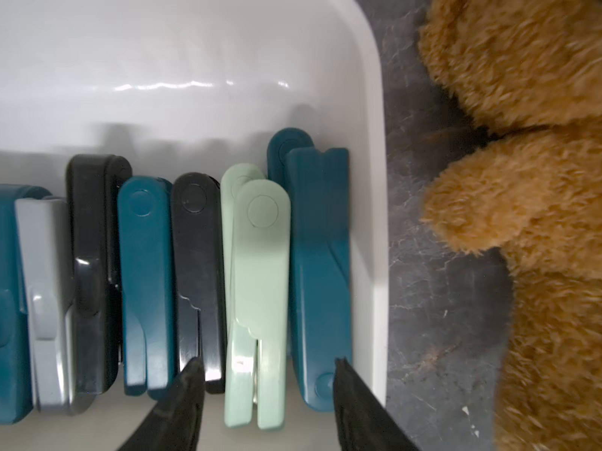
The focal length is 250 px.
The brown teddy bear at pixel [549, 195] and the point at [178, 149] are 22.4cm apart.
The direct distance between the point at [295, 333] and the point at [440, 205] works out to 10.4cm.
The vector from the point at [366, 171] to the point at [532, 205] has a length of 9.1cm.
